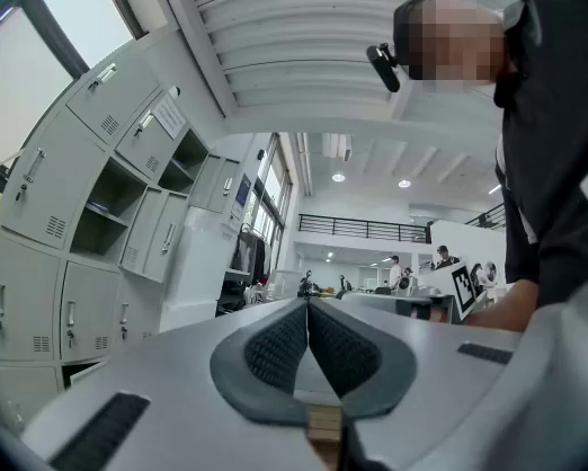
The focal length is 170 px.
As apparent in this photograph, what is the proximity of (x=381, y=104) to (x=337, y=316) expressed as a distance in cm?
214.8

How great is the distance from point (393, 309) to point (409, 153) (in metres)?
5.945

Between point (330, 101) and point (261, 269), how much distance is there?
8.672 ft

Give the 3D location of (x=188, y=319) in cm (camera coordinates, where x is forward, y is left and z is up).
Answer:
(102.3, 71.8, -58.1)

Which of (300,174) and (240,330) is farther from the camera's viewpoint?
(300,174)

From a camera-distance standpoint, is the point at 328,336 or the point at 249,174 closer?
the point at 328,336

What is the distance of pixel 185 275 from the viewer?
3.274ft

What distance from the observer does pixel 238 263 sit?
8.588 feet

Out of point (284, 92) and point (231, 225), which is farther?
point (231, 225)

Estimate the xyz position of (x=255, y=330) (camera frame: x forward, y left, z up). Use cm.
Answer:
(7.3, 1.8, -4.4)

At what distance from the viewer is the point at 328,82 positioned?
1.294m

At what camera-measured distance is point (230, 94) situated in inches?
60.82

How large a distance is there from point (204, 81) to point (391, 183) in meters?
6.392

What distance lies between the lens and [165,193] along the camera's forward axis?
2.394ft

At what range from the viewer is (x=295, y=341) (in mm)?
98

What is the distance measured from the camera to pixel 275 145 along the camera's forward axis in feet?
14.079

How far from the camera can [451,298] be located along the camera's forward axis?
5.97 inches
